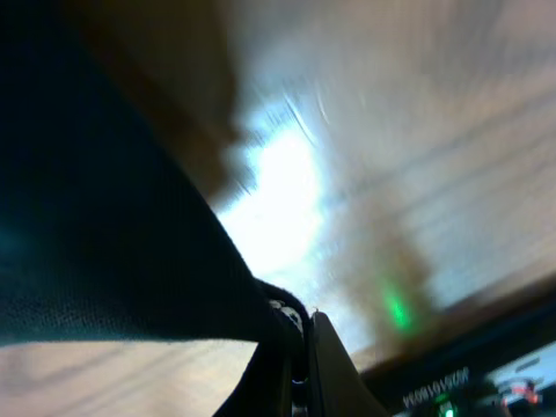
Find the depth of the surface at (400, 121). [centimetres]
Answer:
12.9
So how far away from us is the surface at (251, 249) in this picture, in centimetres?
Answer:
15.4
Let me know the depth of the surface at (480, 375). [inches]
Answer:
8.6
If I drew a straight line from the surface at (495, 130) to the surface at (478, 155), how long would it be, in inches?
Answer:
0.5
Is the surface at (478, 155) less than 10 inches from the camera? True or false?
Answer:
true
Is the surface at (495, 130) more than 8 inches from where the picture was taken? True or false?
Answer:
false
